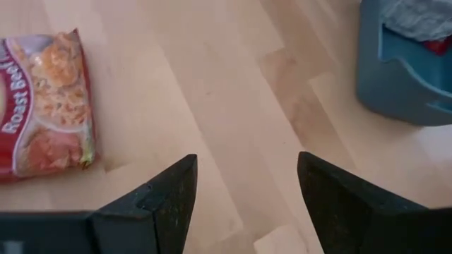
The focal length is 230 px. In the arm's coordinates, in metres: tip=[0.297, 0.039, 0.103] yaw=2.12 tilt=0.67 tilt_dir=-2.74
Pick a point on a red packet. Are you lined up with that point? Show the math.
Red packet: at (42, 106)
Going straight down, the gripper lands at: (222, 182)
Gap right in the image ≈ -0.145 m
Gap up in the image ≈ 0.054 m
Image right, in the arm's axes = (cos(yaw), sin(yaw)) = (cos(2.12), sin(2.12)) = (-0.522, 0.853)
Image up, in the arm's axes = (-sin(yaw), cos(yaw)) = (-0.853, -0.522)
Move = gap right · image right + gap up · image up = -0.145 · (-0.522, 0.853) + 0.054 · (-0.853, -0.522) = (0.030, -0.152) m
New position = tip + move = (0.297, 0.039) + (0.030, -0.152) = (0.327, -0.113) m
Length of the move = √(0.030² + (-0.152)²) = 0.155 m
Lined up (within 0.02 m)? 0.155 ≥ 0.02, so no
